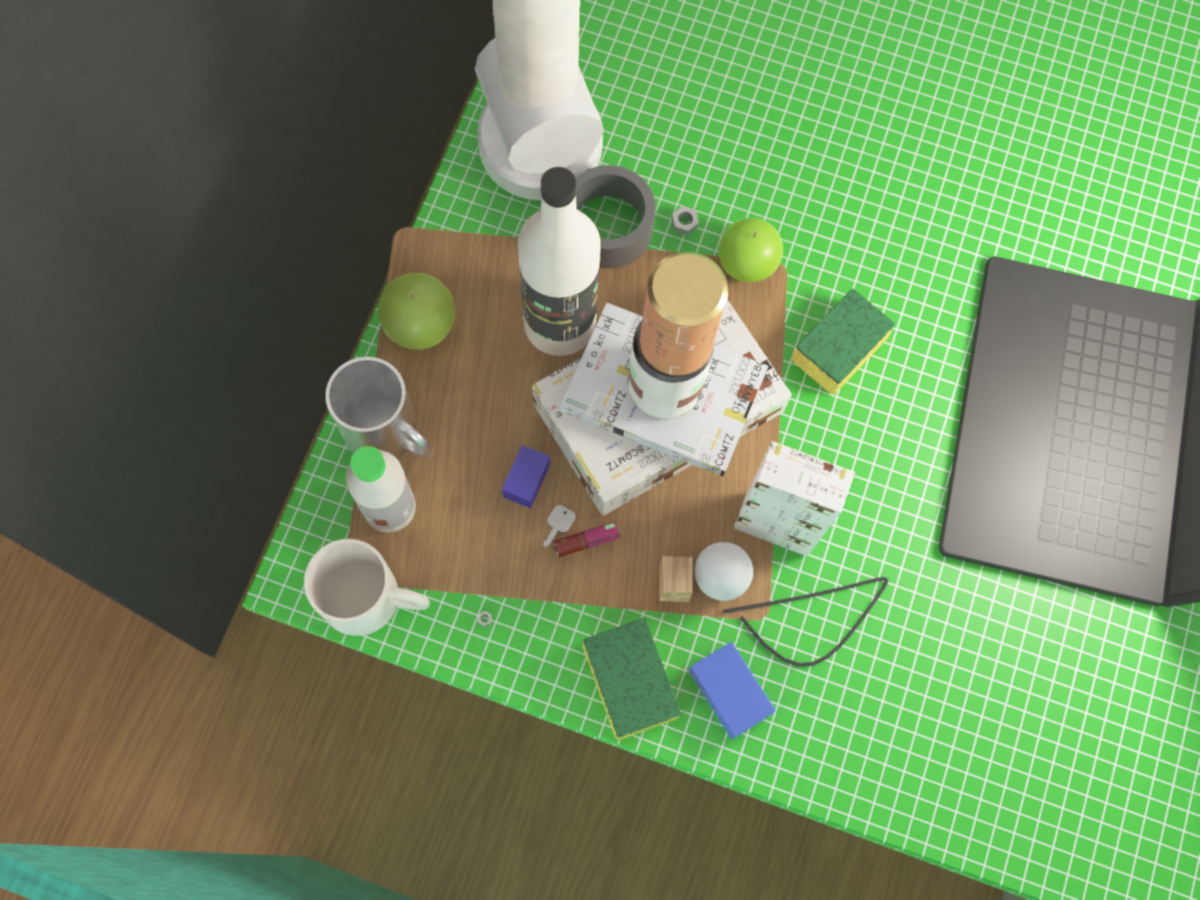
[request] How far away from the viewer does the key near (559, 522) sit? (in centimeters) Leave out the unit.
[reply] 134
[request] camera distance: the surface at (679, 325) less than the laptop near (1080, 436)? (yes/no)
[reply] yes
[request] What distance separates the ball near (723, 571) from the camera? (in centimeters) Leave out the unit.
[reply] 127
